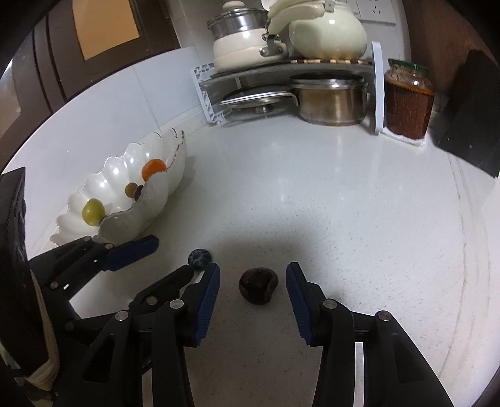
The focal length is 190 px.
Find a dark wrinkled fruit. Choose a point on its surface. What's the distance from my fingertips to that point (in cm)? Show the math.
Where the fingertips would meet: at (254, 268), depth: about 12.9 cm
Dark wrinkled fruit: at (258, 290), depth: about 12.6 cm
Ahead = object depth - fingertip depth = 12.6 - 12.9 = -0.3 cm
Right of the fingertips: about 0.3 cm
Down from the fingertips: about 1.5 cm
Straight-line distance = sqrt(ahead^2 + right^2 + down^2) = sqrt((-0.3)^2 + 0.3^2 + 1.5^2) = 1.6 cm
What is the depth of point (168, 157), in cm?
30.6
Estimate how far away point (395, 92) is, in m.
0.205
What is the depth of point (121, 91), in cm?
29.0
